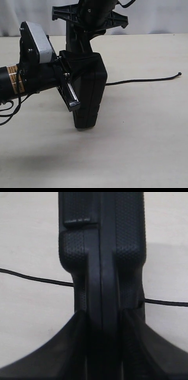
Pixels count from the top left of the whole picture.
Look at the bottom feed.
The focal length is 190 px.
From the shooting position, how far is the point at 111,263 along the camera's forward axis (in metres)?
0.103

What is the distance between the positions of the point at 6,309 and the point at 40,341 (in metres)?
0.091

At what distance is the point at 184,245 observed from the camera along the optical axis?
1.021 feet

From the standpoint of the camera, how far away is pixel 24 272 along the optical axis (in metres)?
0.372

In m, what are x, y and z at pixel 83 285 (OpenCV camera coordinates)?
(-0.007, -0.001, 0.125)

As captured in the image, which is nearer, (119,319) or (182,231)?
(119,319)

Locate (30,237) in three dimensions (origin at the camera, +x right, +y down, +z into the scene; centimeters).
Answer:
(-12.5, -9.5, 37.7)

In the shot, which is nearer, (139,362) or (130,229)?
(139,362)

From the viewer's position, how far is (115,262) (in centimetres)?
10.4

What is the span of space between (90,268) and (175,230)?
0.869 ft

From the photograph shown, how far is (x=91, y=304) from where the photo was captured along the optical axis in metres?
0.105

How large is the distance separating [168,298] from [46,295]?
213 mm

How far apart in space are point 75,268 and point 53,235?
277mm

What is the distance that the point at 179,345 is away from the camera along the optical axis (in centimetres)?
29.9

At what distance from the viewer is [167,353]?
69 mm

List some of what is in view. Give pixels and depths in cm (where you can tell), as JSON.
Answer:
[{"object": "black cord", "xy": [31, 278]}, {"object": "case", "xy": [103, 250], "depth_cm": 10.4}]

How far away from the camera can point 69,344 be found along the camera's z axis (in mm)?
77

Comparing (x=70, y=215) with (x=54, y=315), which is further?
(x=54, y=315)
